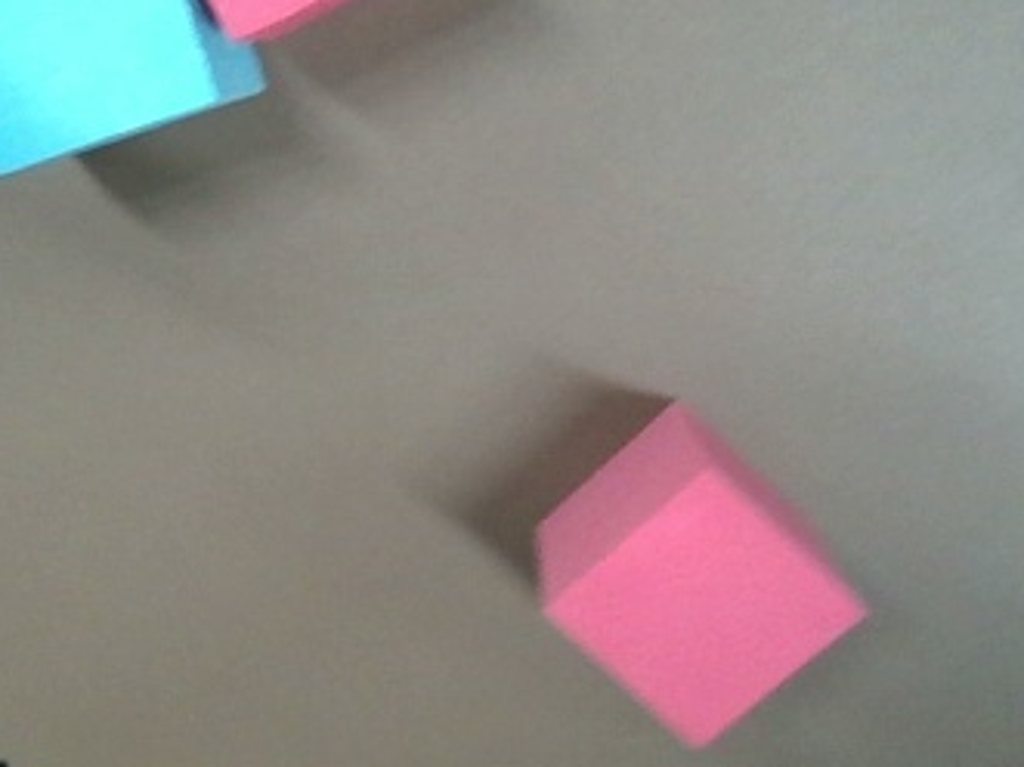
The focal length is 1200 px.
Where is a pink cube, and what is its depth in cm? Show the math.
Position in the image: (691, 582)
Edge pixels: (592, 476), (778, 682)
Size in the image = √((778 - 592)² + (682 - 476)²) = 278 px
Physical size ≈ 7.9 cm
Distance from the camera = focal length · physical size / size in the image = 1200 · 7.9 / 278 = 34.1 cm
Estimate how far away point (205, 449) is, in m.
0.372
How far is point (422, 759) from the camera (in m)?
0.400
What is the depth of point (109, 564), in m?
0.384
